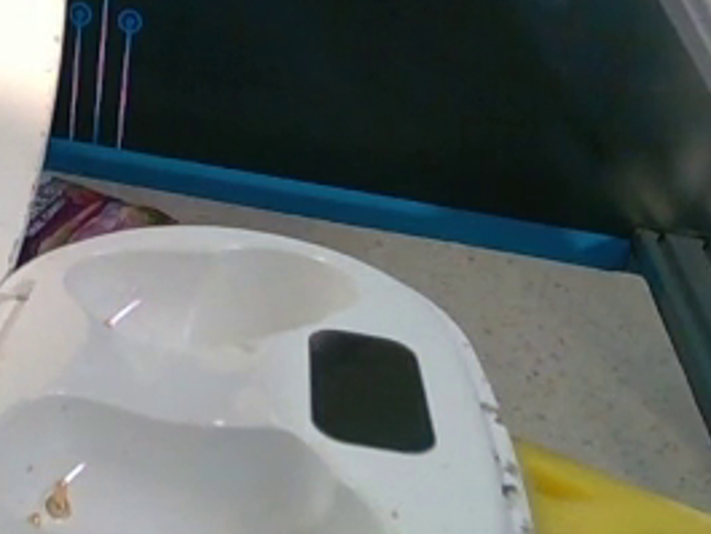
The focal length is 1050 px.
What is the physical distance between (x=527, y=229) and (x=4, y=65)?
0.681 m

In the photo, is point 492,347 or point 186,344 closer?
point 186,344

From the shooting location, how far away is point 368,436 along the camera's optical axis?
68 mm

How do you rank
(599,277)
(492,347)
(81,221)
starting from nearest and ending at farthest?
(81,221)
(492,347)
(599,277)

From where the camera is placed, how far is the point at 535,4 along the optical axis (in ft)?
2.246

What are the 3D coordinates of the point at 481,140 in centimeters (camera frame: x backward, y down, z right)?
(-73.0, -8.7, 8.5)

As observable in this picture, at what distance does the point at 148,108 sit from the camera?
736mm

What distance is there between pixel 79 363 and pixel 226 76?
0.671 metres

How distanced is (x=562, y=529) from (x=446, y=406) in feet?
0.038

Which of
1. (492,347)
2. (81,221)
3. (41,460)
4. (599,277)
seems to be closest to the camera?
(41,460)

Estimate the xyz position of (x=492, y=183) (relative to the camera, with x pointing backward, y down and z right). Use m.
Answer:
(-0.743, -0.059, 0.093)

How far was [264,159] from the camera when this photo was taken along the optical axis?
748mm

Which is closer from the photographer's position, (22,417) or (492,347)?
(22,417)

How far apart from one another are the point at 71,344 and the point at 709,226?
2.367ft

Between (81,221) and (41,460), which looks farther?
(81,221)

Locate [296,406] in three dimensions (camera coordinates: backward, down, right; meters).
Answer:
(-0.068, 0.009, -0.004)

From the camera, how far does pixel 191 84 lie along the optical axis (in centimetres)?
72.5

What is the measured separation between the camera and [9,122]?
0.088 metres

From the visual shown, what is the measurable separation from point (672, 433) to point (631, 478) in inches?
1.98

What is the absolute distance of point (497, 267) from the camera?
2.171ft

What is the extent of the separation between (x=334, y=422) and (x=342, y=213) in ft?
2.164

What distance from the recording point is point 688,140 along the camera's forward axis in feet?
2.360

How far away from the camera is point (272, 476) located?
64 millimetres
